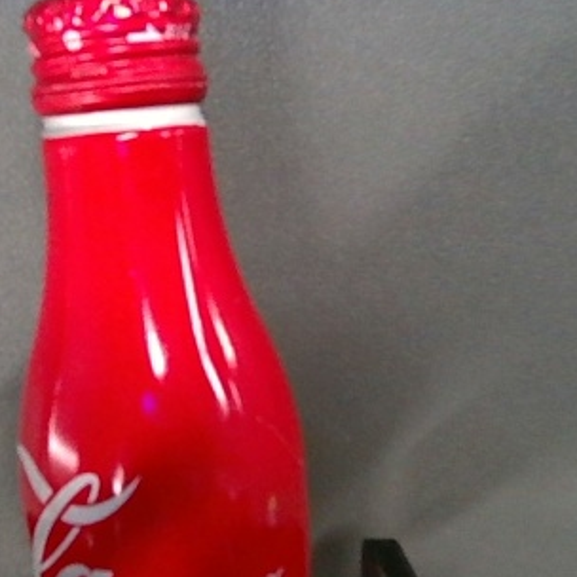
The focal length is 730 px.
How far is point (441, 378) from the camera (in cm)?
15.4
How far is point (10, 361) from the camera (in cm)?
14.9
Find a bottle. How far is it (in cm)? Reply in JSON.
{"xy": [162, 441], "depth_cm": 10.6}
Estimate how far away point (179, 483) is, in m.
0.106
